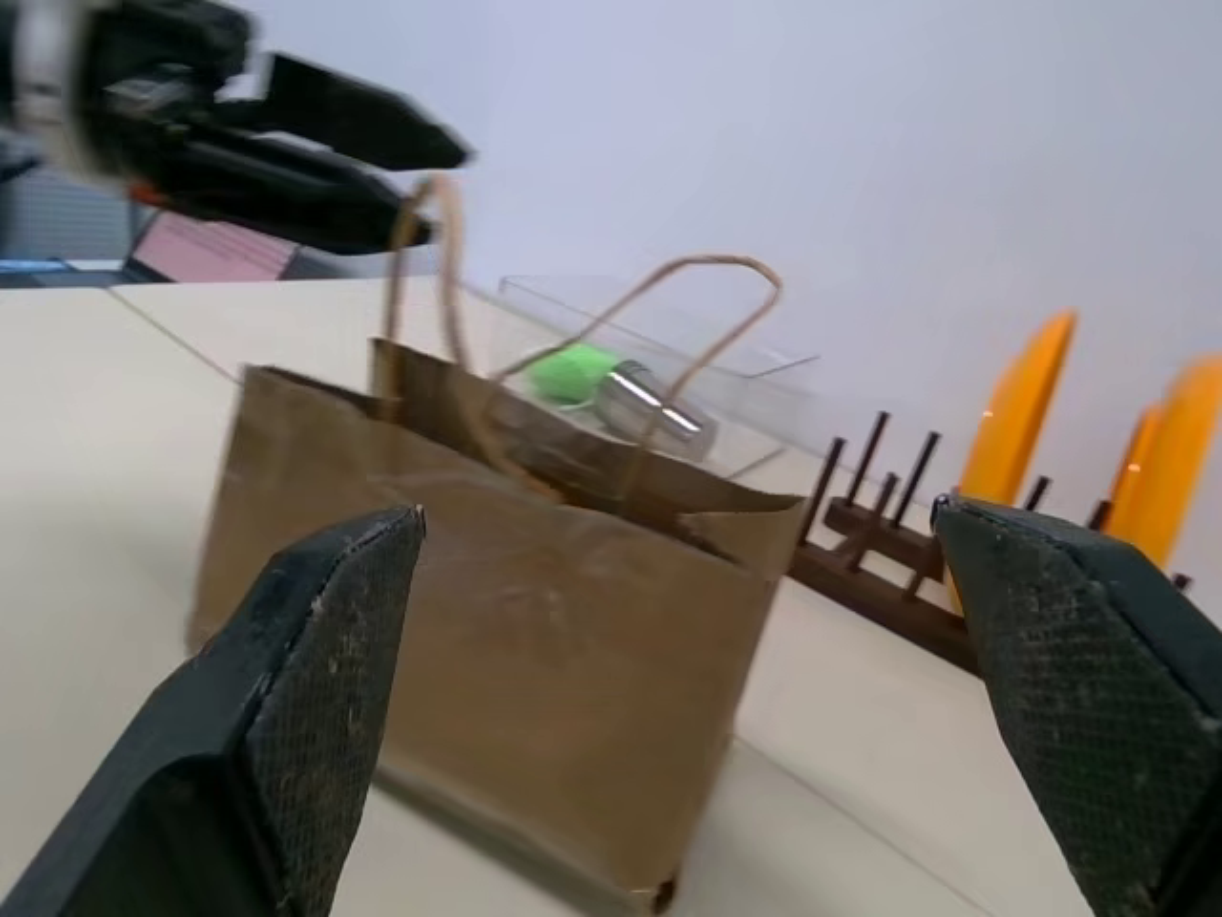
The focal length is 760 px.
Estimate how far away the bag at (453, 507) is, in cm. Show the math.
Real size ≈ 18.5 cm
Endpoints: (254, 369), (736, 703)
Size in the image = sqrt((736 - 254)^2 + (703 - 369)^2) = 586 px
Depth = focal length * real size / size in the image = 760 * 18.5 / 586 = 24.0 cm
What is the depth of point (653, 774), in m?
0.223
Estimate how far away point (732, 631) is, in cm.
21.2
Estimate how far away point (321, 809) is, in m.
0.069
